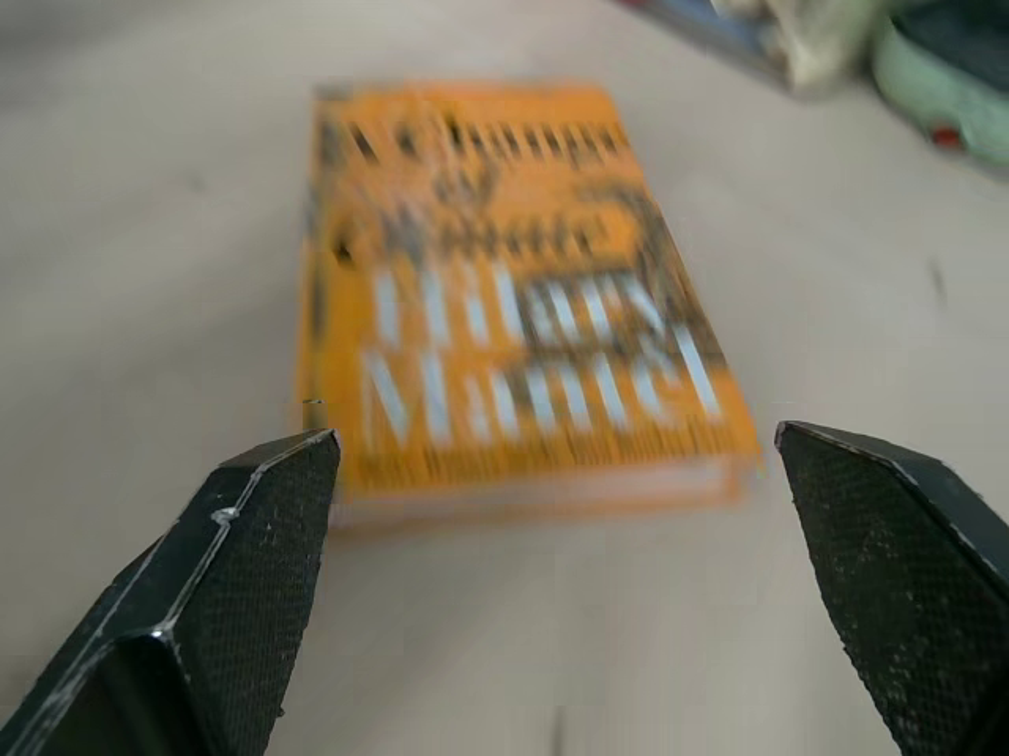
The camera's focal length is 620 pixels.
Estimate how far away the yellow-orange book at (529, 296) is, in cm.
25.2
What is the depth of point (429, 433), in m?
0.21
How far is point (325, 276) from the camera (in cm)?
24.5
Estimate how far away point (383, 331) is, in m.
0.23
